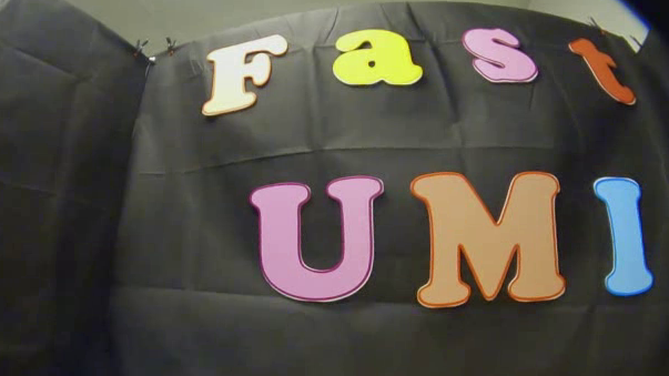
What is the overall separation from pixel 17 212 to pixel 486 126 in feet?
3.34

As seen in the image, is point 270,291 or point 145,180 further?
point 145,180

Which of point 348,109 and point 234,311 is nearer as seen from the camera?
point 234,311

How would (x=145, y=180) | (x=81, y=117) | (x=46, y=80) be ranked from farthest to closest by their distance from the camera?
(x=145, y=180) → (x=81, y=117) → (x=46, y=80)

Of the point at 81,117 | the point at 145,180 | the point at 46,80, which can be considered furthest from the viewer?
the point at 145,180

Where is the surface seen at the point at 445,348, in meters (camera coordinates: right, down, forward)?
(0.264, 0.359, 0.662)

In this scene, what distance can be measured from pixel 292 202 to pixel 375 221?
20.2 centimetres

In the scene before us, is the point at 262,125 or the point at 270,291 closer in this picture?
the point at 270,291

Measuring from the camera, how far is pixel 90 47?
0.74 meters

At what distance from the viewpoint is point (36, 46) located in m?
0.54

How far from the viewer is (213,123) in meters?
0.95

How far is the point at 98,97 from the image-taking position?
2.528ft

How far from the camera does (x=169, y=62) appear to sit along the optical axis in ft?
3.48

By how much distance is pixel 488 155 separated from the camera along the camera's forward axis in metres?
0.75

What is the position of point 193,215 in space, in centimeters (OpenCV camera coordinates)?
(-36.3, 7.6, 85.4)

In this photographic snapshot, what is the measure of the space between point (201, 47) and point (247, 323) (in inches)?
39.11

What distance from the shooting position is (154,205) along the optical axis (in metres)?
0.86

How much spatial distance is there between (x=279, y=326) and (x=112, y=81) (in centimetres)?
89.7

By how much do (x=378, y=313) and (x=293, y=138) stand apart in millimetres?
510

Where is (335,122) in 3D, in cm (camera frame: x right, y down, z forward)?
(1.1, -18.3, 86.3)

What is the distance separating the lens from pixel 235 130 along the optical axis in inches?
36.33

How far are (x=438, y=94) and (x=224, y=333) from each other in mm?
842

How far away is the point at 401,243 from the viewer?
74.6cm
